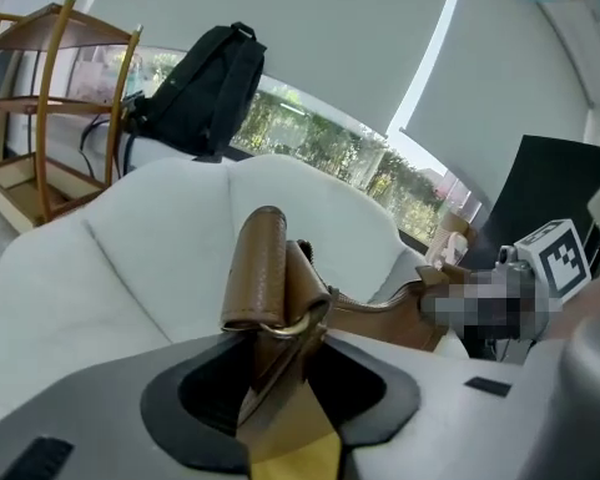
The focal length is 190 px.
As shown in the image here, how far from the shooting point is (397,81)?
0.57 m

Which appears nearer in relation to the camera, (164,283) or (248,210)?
(164,283)

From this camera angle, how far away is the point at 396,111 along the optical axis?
2.066 feet

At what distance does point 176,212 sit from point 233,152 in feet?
1.87

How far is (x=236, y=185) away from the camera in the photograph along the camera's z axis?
34.5cm

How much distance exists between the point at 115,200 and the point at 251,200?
0.766 ft

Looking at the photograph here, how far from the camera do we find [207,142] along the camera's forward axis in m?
0.48

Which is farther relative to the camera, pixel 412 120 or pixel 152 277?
pixel 412 120

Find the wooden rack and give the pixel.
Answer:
(53, 107)

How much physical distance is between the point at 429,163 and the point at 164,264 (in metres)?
1.02

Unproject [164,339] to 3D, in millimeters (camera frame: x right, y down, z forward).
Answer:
(-194, 148, 212)

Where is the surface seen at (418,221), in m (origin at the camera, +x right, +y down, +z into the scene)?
(0.734, -0.113, 1.077)

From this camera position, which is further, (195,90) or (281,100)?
(281,100)

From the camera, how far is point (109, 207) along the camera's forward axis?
0.18 m

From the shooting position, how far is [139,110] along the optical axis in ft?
1.31

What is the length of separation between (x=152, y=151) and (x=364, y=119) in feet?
2.52

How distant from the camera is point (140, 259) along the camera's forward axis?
205 millimetres

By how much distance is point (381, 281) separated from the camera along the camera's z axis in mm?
456
